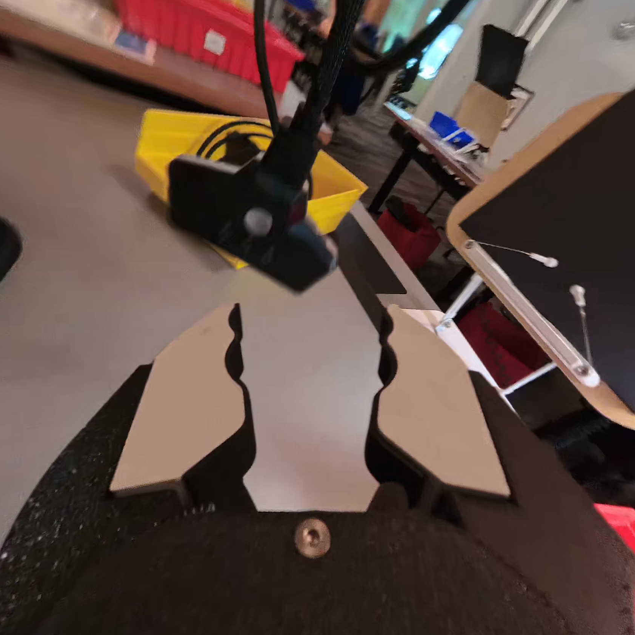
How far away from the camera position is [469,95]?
71.84 inches

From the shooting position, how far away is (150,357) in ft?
0.956

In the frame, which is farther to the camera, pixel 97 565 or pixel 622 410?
pixel 622 410

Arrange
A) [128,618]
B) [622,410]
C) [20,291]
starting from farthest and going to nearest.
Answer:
[622,410], [20,291], [128,618]

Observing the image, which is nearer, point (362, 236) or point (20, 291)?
point (20, 291)

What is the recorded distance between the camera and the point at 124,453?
64mm

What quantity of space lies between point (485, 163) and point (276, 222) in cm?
250.8

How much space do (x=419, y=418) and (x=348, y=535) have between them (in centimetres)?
3.5

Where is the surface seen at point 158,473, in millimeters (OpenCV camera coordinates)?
(-32, 32, 61)

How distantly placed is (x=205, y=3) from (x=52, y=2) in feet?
1.349

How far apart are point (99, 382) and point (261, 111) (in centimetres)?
70.7

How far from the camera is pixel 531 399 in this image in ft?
6.127

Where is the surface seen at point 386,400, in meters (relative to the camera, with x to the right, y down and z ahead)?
(0.018, 0.022, 0.080)

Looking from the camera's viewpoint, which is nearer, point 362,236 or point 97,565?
point 97,565

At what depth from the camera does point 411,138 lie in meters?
2.037

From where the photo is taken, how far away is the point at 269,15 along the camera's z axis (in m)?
3.276

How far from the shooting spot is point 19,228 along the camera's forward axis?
318mm

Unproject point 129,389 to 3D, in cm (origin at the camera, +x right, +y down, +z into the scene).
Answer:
(-5.0, 1.9, 8.0)

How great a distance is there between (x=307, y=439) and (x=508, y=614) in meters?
0.281

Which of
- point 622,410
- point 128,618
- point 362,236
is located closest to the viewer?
point 128,618

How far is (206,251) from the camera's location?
1.378 feet

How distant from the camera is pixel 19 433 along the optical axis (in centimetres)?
21.4

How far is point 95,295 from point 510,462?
0.365 m
